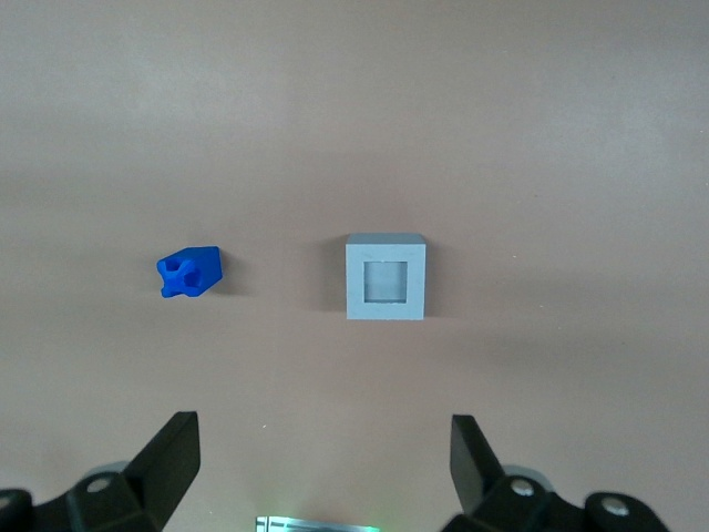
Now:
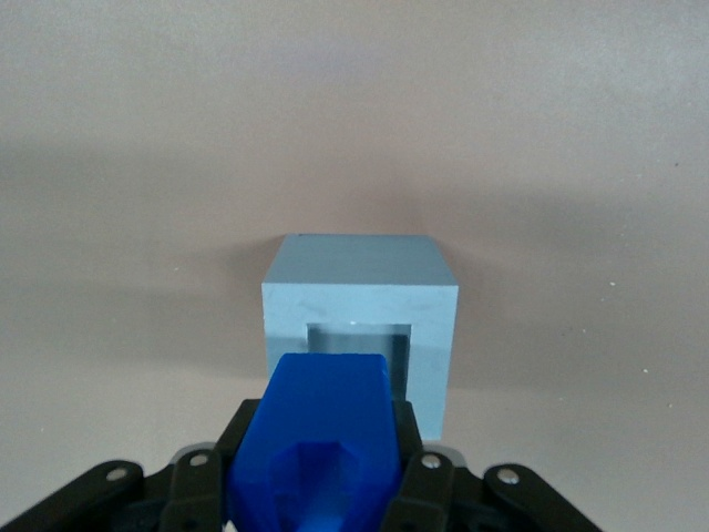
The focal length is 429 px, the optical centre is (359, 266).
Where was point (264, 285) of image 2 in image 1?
[346, 245]
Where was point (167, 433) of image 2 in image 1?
[284, 345]
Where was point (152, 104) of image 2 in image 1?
[292, 176]
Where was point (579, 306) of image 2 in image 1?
[499, 269]
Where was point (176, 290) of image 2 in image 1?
[296, 263]
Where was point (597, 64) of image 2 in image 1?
[490, 153]
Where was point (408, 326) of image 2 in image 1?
[406, 262]
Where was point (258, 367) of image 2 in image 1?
[334, 304]
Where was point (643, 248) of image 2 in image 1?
[527, 238]
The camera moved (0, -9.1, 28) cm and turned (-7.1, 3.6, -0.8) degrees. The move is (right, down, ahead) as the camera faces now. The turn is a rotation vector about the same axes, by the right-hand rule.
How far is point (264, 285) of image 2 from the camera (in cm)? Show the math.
Same point in image 1: (346, 245)
Lens distortion: small
Without the rotation = (346, 245) rotated by (7.1, -3.6, 0.8) degrees = (319, 191)
Disparity in y = 191 - 285 = -94 px
Pixels from centre = 191 - 266 = -75 px
Depth = (focal length × move down - pixels from centre × move ahead) / disparity = (429 × (-9.1) - (-75) × 28) / (-94) = (-3903.9 - (-2100)) / (-94) = -1803.9 / (-94) = 19.2 cm
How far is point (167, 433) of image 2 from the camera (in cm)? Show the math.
Same point in image 1: (284, 345)
Lens distortion: small
Without the rotation = (284, 345) rotated by (7.1, -3.6, 0.8) degrees = (256, 290)
Disparity in y = 290 - 433 = -143 px
Pixels from centre = 290 - 266 = 24 px
Depth = (focal length × move down - pixels from centre × move ahead) / disparity = (429 × (-9.1) - 24 × 28) / (-143) = (-3903.9 - 672) / (-143) = -4575.9 / (-143) = 32.0 cm
